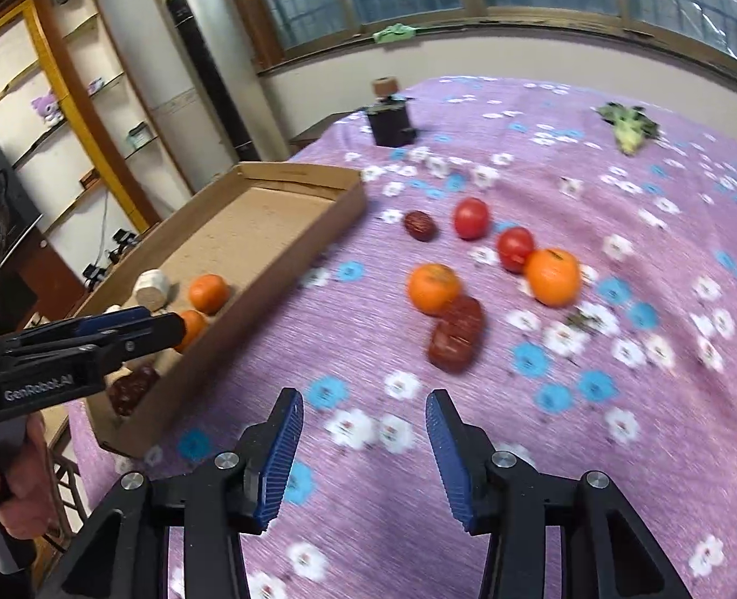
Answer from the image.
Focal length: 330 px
Question: Compute the depth of the spot at (114, 205) in camera coordinates. I need it in mm. Reply in plain English.
Answer: 1519 millimetres from the camera.

Question: Calculate the distance from the spot at (408, 133) to the dark red date at pixel (132, 390). I need it in mm. Reply in plain English.
Answer: Roughly 405 millimetres.

Question: Can you see whether the spot at (639, 261) or the dark red date at pixel (132, 390) is farther from the camera? Reply in plain English.
Answer: My answer is the dark red date at pixel (132, 390).

Question: Let me know the depth of the spot at (125, 451). I need it in mm. Reply in plain English.
Answer: About 164 millimetres.

Question: Say which is nearer to the lens: the spot at (408, 133) or the spot at (362, 82). Reply in plain English.
Answer: The spot at (408, 133) is nearer.

Question: What's the camera's distance to the spot at (576, 135) in mm? Reply in plain English.
Answer: 327 millimetres from the camera.

Question: What's the depth to the spot at (615, 164) in mm? Reply in plain English.
Answer: Maybe 267 millimetres.

Question: What's the as-the-crow-flies distance from the spot at (639, 261) to the spot at (576, 135) in mm? Reply in plain English.
Answer: Straight line: 271 millimetres.

